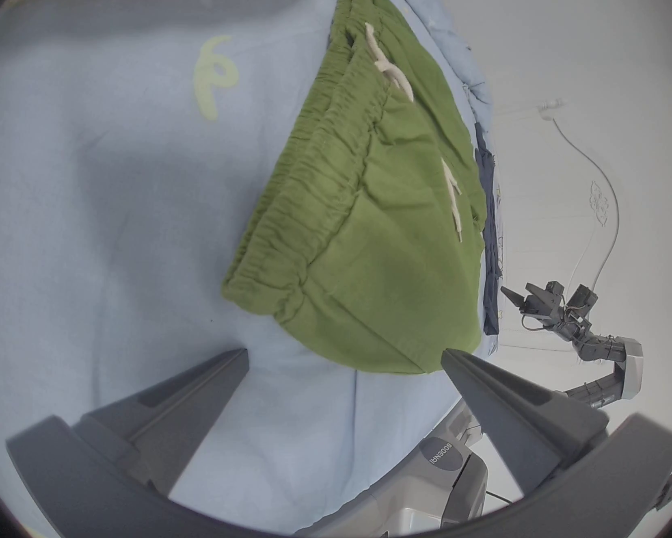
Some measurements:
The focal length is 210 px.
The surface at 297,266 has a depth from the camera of 88 mm.
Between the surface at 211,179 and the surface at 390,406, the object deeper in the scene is the surface at 390,406.
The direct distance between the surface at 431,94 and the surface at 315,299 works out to 236 mm.
